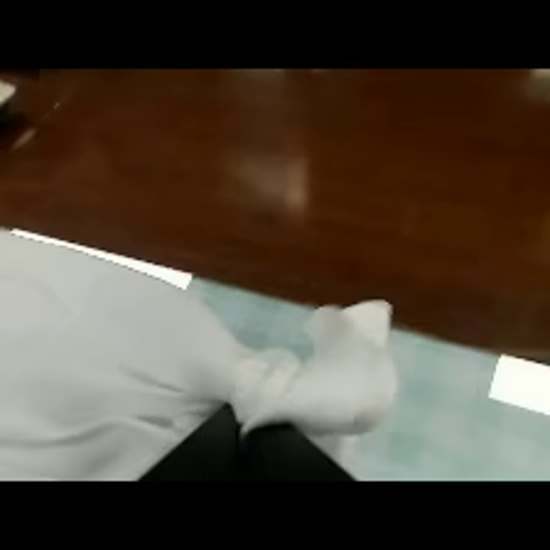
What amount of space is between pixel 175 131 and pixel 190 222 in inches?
6.70

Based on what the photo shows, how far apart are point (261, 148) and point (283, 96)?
10.6cm

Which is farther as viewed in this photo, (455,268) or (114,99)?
(114,99)

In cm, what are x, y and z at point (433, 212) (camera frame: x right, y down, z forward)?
(22.0, -10.6, 63.7)

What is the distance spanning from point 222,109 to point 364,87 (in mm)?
197

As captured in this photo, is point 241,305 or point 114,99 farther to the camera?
point 114,99

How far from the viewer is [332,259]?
619 mm

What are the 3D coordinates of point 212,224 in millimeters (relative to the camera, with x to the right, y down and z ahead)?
(-31, -96, 664)

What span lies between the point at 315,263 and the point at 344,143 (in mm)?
194

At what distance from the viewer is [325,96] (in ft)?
2.52

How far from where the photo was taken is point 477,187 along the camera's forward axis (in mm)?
648

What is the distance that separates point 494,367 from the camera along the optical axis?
1.732 ft

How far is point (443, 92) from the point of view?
2.442 ft

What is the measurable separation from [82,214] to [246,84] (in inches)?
12.14

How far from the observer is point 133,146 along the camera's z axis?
760 millimetres

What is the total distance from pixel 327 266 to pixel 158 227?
0.681 feet

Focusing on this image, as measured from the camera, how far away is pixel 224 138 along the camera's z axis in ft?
2.45

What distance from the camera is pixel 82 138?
0.78 m

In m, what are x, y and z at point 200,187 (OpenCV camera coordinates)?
(-0.048, -0.147, 0.701)

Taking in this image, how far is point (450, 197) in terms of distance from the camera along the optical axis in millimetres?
646
